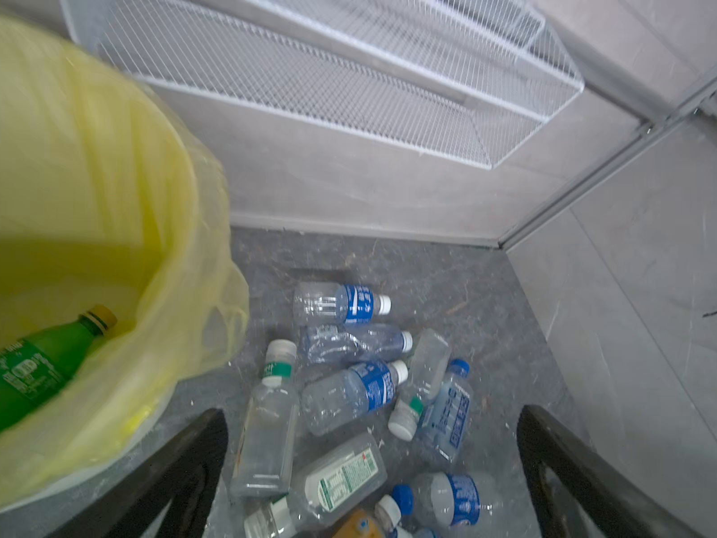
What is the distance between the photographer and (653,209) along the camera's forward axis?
22.67 inches

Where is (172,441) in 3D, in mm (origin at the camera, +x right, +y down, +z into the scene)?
(-47, 41, 82)

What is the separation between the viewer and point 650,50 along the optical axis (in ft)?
1.382

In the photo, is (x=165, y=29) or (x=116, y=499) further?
(x=165, y=29)

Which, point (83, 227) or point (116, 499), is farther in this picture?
point (83, 227)

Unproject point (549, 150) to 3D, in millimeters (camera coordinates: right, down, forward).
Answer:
(386, -224, 578)

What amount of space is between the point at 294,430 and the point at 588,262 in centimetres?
72.3

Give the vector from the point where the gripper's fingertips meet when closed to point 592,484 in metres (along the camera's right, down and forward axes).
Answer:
(0.046, -0.003, -0.032)

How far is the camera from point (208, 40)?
27.1cm

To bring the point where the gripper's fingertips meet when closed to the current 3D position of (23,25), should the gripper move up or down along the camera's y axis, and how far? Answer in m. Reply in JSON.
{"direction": "up", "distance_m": 0.190}

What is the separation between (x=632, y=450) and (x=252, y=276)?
0.832m

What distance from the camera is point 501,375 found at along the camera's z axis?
617 mm

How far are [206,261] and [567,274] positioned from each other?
82.8cm

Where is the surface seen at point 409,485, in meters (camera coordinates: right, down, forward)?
(0.076, 0.296, 0.452)

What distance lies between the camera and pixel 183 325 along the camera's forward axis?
0.159m

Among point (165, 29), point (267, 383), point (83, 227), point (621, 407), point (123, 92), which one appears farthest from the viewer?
point (621, 407)

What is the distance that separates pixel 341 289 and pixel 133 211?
0.912 ft

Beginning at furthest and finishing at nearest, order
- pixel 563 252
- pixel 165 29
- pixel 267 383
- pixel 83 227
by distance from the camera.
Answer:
pixel 563 252, pixel 267 383, pixel 83 227, pixel 165 29

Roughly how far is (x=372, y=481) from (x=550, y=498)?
355 millimetres

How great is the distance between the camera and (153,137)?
21.9 centimetres

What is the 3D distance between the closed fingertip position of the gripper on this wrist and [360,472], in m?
0.336

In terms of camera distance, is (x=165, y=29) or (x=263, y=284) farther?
(x=263, y=284)

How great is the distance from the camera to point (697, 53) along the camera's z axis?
440 millimetres

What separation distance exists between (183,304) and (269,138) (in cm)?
33.9

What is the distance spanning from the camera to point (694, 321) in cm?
53.0

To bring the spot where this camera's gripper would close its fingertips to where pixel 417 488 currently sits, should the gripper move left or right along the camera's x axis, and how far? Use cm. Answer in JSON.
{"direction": "right", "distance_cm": 7.8}

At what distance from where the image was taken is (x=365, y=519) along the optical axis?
1.202 feet
